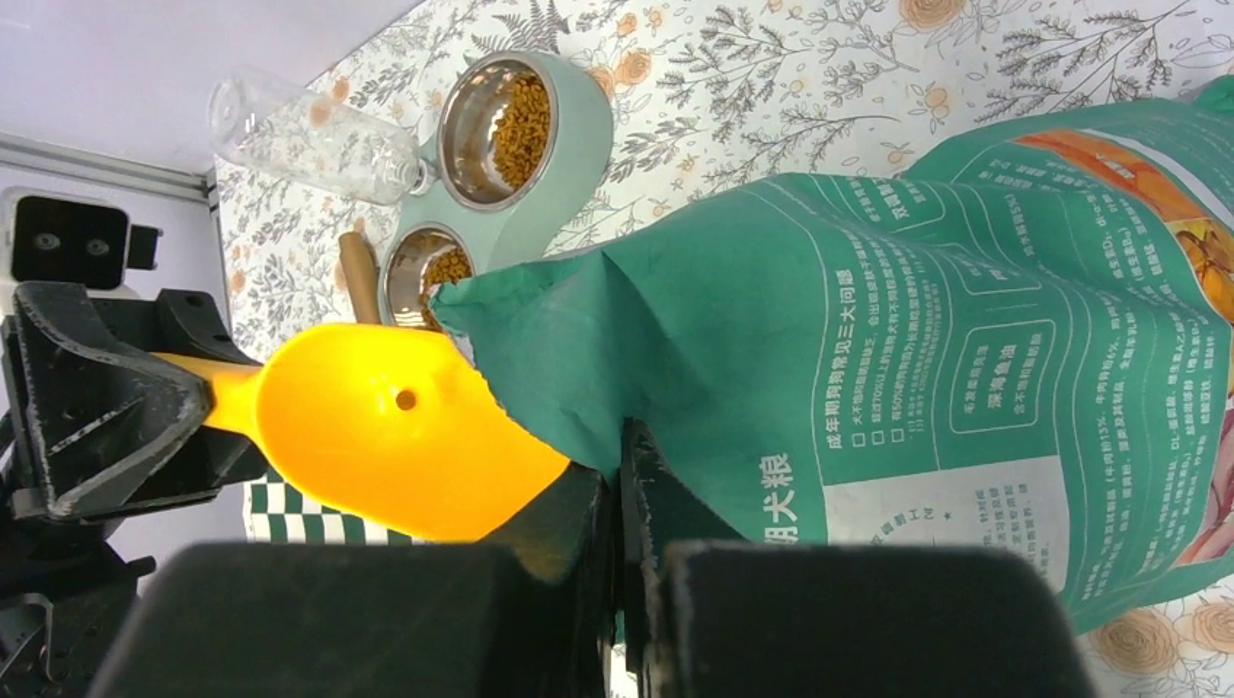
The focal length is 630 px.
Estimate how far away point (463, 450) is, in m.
0.217
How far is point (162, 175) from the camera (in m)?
0.863
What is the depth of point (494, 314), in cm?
14.4
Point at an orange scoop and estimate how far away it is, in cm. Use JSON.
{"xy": [370, 415], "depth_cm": 21.1}
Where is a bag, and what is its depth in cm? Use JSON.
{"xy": [914, 355], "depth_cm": 15.9}
